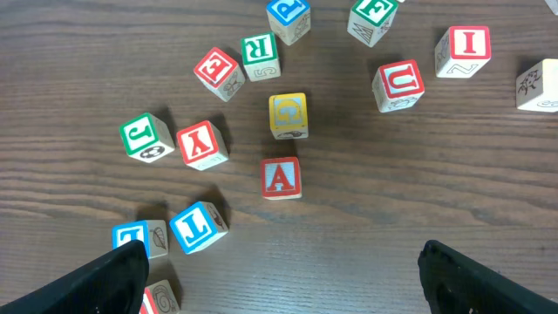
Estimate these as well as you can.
Which is nearest the camera out of point 454,196 and point 128,265? point 128,265
Q: distance between point 434,176 and point 151,90, in millimeters? Leave out the unit. 275
Point 3,240 is how far from point 128,265, in millimeters? Leave out the unit. 287
If you measured from the camera, how much farther would point 151,90 be than point 434,176, in millimeters? Leave out the unit. 48
